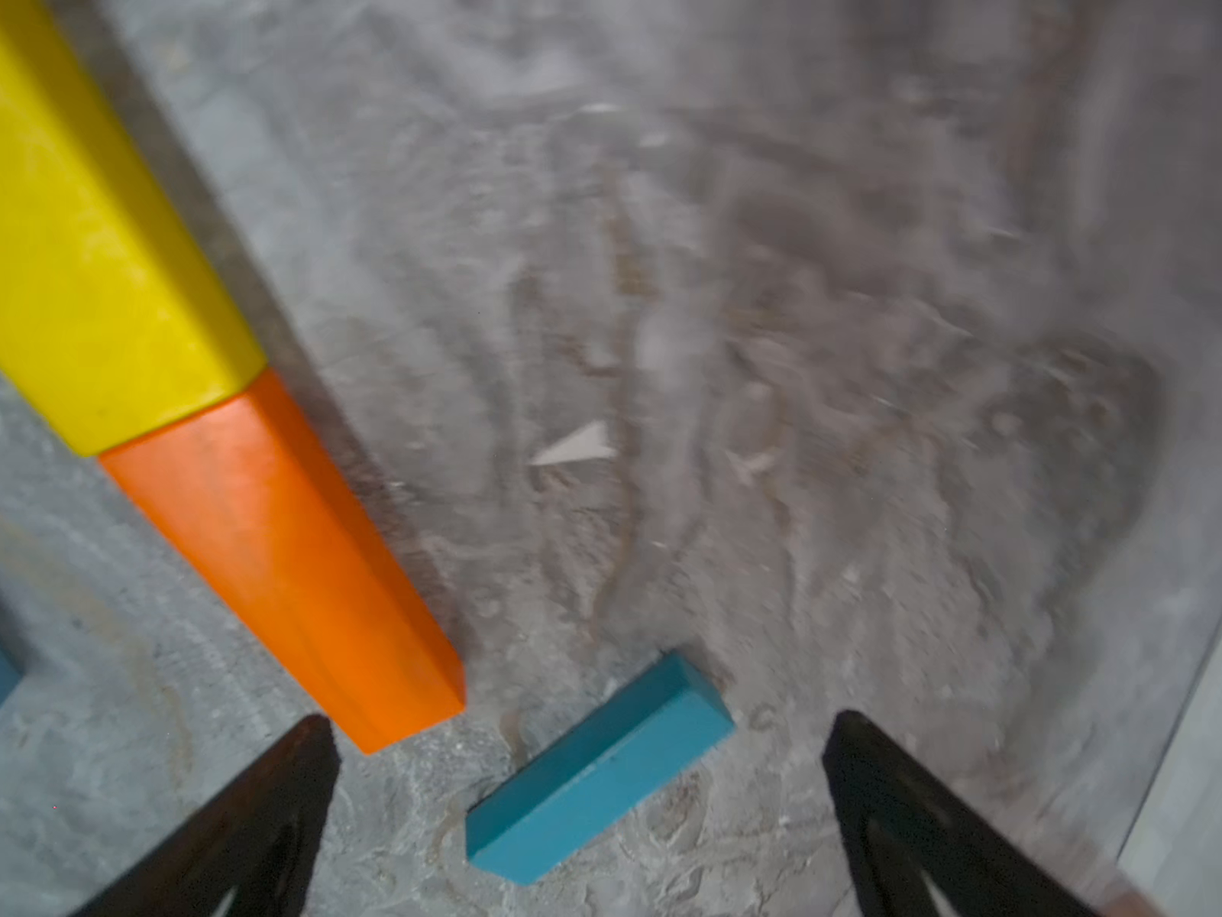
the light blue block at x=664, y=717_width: 0.031 meters
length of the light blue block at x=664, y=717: 0.091 meters
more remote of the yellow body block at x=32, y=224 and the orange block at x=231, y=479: the orange block
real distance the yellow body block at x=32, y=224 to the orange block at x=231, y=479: 0.042 meters
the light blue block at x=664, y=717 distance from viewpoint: 0.152 meters
